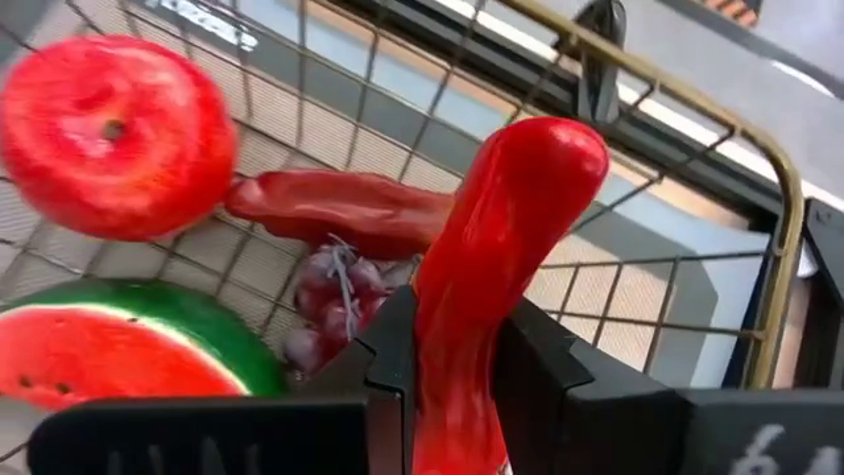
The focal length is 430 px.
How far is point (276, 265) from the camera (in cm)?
22.0
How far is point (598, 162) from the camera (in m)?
0.066
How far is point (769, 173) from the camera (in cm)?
26.0
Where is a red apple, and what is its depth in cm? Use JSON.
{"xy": [119, 131], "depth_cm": 15.2}
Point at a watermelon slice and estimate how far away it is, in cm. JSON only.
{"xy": [107, 338], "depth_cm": 17.2}
